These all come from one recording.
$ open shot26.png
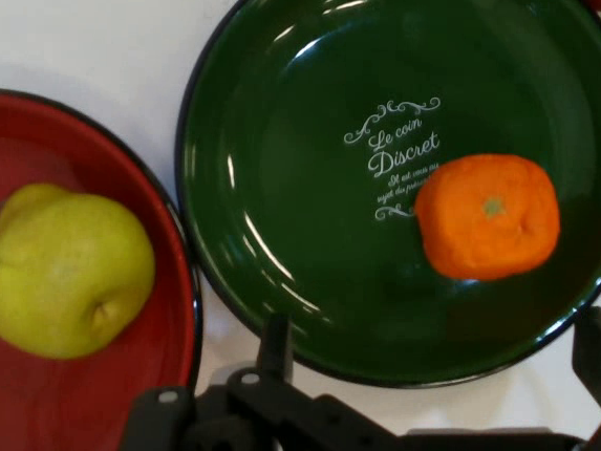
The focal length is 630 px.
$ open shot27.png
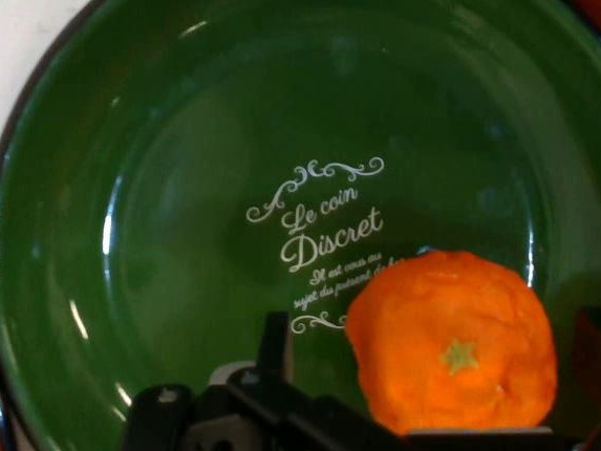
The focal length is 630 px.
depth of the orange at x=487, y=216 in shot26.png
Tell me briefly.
Somewhere near 28.2 cm.
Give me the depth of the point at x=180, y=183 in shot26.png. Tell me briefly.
Looks like 32.3 cm.
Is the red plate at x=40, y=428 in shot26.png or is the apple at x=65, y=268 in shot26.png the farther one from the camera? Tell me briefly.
I think the red plate.
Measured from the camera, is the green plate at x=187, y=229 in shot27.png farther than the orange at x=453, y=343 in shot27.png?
Yes.
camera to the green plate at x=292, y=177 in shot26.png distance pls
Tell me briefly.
Depth: 34.3 cm.
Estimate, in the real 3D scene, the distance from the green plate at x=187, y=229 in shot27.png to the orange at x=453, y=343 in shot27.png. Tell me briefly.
About 10.7 cm apart.
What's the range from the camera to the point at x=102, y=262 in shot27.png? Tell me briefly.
About 23.5 cm.
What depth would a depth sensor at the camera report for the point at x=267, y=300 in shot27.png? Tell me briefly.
Estimated at 23.5 cm.
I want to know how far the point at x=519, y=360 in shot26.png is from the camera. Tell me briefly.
I'd estimate 29.4 cm.
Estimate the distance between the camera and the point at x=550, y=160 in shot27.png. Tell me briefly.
22.4 cm or so.
